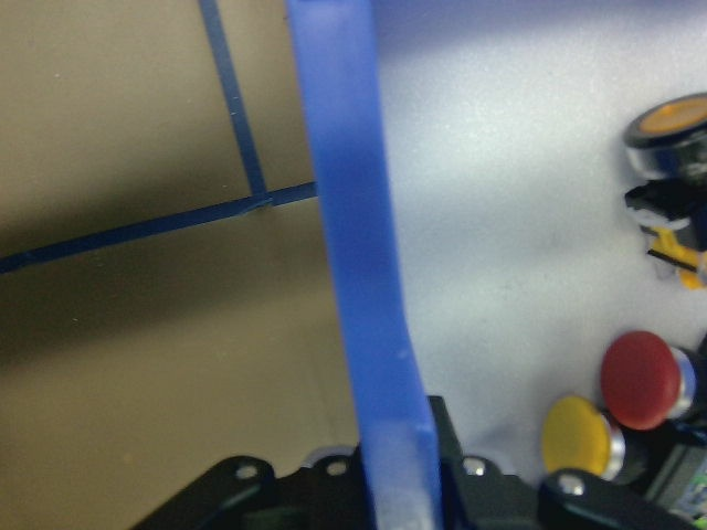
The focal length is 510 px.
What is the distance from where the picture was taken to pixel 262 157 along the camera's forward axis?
0.327 m

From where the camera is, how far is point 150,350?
1.170 ft

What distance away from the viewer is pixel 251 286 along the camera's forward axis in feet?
1.152

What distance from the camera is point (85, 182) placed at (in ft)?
1.049

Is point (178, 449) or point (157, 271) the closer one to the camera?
point (157, 271)

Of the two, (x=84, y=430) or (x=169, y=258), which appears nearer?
(x=169, y=258)

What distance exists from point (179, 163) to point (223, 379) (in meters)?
0.154

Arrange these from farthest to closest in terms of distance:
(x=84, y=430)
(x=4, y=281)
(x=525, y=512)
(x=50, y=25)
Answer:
(x=84, y=430), (x=4, y=281), (x=50, y=25), (x=525, y=512)

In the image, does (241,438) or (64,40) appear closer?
(64,40)

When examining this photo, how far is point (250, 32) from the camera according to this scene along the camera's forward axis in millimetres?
305

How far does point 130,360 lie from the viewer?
357mm

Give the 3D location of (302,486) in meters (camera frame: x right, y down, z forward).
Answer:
(-0.012, 0.047, 0.108)

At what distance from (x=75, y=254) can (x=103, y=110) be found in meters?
0.094

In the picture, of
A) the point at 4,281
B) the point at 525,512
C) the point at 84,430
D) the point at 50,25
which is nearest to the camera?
the point at 525,512

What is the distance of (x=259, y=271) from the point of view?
1.144 feet

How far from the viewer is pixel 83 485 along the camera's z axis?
381 mm

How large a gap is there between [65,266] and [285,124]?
17.1 centimetres

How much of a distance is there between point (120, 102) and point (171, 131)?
3.3cm

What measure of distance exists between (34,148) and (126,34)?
0.293 feet

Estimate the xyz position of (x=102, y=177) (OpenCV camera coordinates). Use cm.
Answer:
(-16.0, -5.5, 32.0)

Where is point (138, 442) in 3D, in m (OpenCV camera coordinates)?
(-0.162, 0.130, 0.376)

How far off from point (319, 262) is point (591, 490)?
10.37 inches

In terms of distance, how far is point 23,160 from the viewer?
1.023 feet
